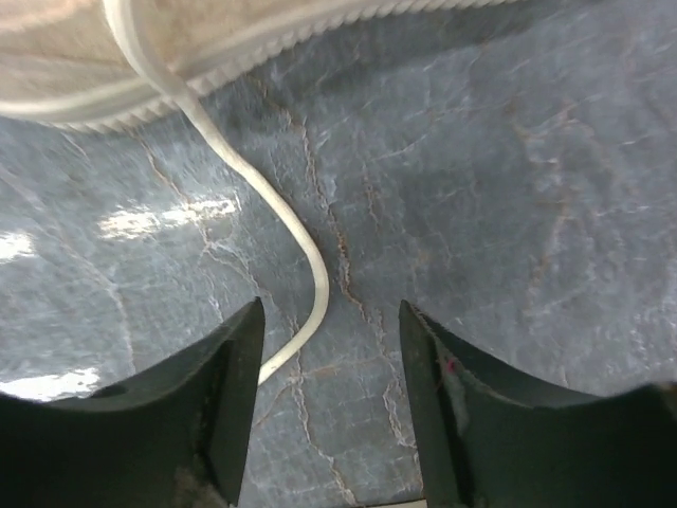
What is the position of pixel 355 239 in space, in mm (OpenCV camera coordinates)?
(7, -6, 161)

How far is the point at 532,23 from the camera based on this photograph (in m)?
0.137

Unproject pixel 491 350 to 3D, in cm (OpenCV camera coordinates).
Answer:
(6.8, 4.2, 18.2)

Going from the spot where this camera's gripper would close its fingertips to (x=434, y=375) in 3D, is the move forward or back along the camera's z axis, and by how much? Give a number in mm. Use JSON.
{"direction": "back", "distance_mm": 49}

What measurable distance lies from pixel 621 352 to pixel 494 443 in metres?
0.161

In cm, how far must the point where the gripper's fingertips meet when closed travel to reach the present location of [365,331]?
3.2

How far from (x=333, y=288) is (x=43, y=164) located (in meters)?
0.115

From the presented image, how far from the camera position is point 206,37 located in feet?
0.288

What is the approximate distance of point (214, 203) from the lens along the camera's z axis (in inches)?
6.05

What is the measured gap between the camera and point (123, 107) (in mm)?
113

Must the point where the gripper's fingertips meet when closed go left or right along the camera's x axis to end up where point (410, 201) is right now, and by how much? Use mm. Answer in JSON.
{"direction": "right", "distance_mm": 30}

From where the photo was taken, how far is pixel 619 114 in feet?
0.487

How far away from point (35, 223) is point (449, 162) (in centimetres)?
15.6

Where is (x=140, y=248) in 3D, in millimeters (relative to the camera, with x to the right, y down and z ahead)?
(-76, -3, 159)

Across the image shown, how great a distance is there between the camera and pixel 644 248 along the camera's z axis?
16.7cm

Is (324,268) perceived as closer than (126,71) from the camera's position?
No

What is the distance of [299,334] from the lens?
0.573ft

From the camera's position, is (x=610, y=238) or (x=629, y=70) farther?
(x=610, y=238)

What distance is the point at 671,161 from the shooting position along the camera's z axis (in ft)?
0.510

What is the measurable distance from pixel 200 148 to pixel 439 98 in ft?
0.283

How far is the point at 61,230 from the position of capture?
0.508ft

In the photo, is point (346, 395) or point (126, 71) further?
point (346, 395)

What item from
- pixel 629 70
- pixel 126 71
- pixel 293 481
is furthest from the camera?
pixel 293 481

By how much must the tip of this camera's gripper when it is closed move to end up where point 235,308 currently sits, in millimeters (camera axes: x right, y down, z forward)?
(-39, 1, 20)

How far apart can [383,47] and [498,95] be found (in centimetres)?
4.4

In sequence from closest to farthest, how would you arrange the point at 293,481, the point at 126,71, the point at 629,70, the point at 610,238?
the point at 126,71, the point at 629,70, the point at 610,238, the point at 293,481

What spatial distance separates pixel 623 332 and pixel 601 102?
10.1 cm
